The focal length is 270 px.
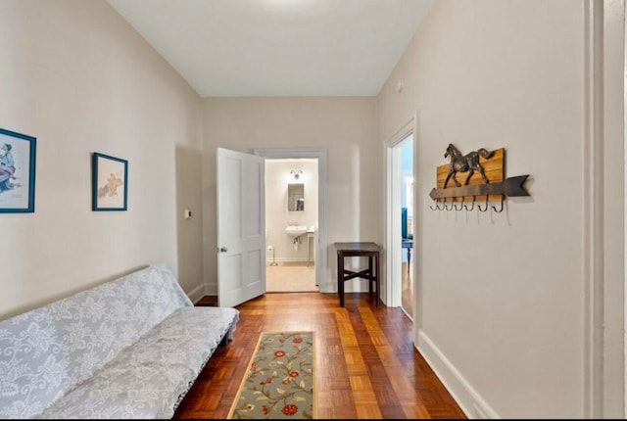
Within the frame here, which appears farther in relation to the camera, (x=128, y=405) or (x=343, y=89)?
(x=343, y=89)

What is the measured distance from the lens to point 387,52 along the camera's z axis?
9.05ft

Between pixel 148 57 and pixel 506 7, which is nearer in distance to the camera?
pixel 506 7

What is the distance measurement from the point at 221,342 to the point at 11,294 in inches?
60.9

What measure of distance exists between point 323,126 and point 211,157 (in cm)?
169

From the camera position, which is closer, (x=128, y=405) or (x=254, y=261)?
(x=128, y=405)

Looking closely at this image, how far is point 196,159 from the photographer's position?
3746mm

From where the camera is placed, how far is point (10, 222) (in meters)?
1.36

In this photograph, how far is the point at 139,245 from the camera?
2434 millimetres

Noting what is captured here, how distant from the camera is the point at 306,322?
2.95 m

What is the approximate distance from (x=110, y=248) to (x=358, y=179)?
117 inches

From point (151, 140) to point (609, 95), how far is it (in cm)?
313

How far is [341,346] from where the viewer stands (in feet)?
7.99

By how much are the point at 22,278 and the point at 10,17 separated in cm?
133

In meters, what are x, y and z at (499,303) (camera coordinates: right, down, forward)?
(0.93, 0.47, 1.36)

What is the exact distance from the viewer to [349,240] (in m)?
3.95

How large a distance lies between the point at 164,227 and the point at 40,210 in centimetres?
138

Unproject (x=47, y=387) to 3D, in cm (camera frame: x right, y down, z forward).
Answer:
(-125, 83, 127)

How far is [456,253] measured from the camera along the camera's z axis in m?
1.78

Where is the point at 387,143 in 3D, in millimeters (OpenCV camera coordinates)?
(927, -841, 3383)

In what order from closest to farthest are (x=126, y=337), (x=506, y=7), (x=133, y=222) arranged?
(x=506, y=7) → (x=126, y=337) → (x=133, y=222)

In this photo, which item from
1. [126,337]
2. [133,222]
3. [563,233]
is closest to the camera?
[563,233]

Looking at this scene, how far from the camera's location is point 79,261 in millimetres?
1776
